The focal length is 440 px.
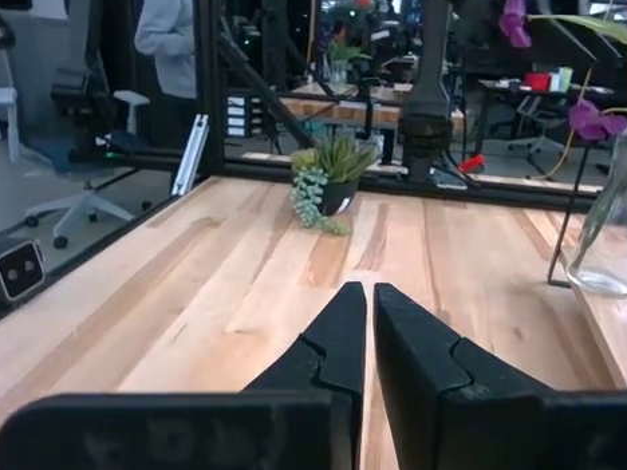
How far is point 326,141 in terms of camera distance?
598 mm

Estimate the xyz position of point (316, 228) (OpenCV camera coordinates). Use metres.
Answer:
(0.006, -0.009, 0.595)

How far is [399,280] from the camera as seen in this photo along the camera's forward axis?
473 mm

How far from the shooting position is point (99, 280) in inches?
17.70

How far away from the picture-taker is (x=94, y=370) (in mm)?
332

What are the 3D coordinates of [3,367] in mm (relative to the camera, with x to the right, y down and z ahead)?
(-229, 98, 332)

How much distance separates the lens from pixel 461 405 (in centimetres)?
5.1

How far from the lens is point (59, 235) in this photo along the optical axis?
235.5cm

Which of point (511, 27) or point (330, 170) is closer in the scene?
point (511, 27)

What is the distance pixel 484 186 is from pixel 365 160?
0.804 feet

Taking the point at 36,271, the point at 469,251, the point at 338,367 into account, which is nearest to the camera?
the point at 338,367

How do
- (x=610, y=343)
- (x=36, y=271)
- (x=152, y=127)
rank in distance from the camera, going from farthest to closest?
(x=152, y=127)
(x=36, y=271)
(x=610, y=343)

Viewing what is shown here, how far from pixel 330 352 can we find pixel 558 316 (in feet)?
1.40

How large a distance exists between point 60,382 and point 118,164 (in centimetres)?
59.9

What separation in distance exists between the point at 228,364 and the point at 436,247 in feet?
1.05

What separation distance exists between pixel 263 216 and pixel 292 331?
0.27 meters

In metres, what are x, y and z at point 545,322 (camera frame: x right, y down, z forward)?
(0.226, 0.085, 0.409)

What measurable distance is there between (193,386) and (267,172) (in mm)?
509

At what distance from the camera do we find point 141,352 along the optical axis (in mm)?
352

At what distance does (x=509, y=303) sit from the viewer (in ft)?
1.43

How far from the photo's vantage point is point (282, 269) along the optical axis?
48.5 cm

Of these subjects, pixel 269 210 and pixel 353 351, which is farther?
pixel 269 210
